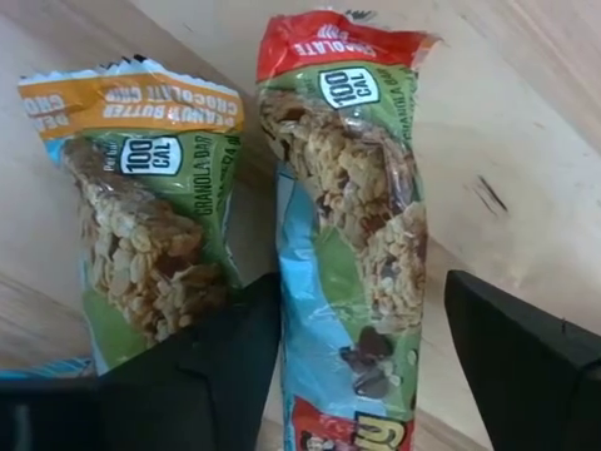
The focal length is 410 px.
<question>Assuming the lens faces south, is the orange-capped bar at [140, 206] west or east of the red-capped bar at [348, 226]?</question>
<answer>east</answer>
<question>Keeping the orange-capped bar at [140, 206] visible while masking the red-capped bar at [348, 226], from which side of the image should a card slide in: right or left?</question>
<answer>right</answer>
